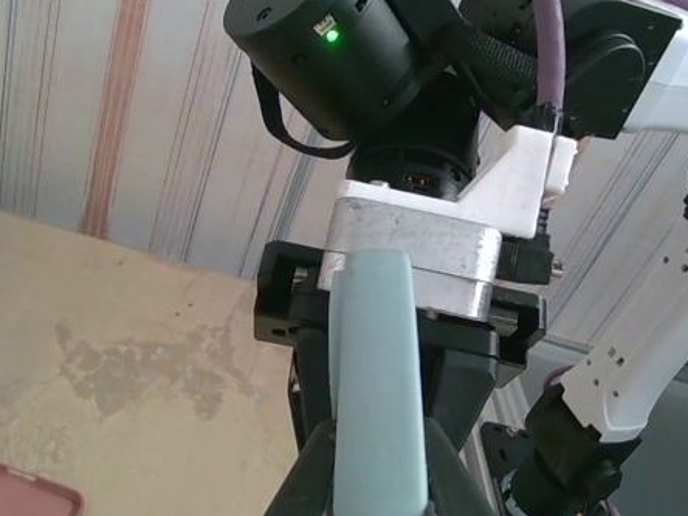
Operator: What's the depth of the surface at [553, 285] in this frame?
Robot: 83.7 centimeters
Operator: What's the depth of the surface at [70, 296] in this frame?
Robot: 62.2 centimeters
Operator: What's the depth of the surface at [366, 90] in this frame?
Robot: 22.1 centimeters
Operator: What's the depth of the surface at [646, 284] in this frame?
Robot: 47.0 centimeters
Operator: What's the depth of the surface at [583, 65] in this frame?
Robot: 22.0 centimeters
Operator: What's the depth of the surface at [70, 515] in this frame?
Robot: 44.8 centimeters
